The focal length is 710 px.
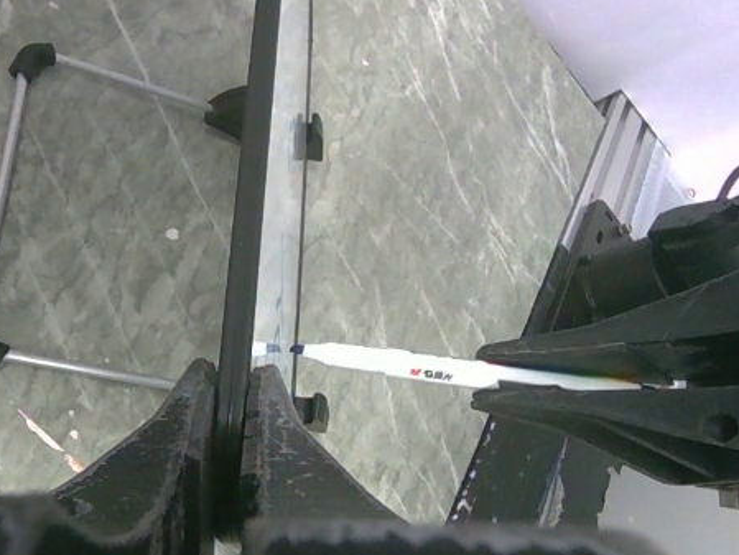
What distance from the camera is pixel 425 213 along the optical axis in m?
0.492

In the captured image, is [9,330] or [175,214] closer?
[9,330]

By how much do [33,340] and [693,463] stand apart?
24.8 cm

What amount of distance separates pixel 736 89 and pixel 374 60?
0.416 m

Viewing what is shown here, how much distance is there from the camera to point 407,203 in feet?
1.580

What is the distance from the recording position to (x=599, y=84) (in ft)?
2.568

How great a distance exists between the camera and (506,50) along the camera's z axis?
65.1 cm

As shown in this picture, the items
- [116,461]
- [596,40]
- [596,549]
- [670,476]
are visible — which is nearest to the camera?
[596,549]

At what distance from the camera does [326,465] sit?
0.092 m

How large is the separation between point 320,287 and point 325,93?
0.452 feet

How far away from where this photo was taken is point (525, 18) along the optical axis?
698mm

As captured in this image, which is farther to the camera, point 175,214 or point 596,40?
point 596,40

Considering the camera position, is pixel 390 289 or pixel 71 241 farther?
pixel 390 289

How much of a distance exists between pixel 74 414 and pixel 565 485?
13.18 inches

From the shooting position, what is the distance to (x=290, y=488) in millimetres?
83

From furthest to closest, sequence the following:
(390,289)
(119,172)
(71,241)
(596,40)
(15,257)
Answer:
(596,40), (390,289), (119,172), (71,241), (15,257)

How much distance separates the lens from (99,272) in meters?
0.311

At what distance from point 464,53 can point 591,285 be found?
0.211 meters

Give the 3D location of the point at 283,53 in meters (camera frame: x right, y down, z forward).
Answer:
(-0.020, -0.052, 0.166)

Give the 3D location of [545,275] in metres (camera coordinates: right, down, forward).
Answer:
(0.132, -0.001, 0.569)

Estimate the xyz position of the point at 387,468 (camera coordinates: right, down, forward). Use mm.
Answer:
(9, 105, 393)

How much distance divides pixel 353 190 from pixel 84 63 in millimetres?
179

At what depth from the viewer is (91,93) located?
33.9 centimetres
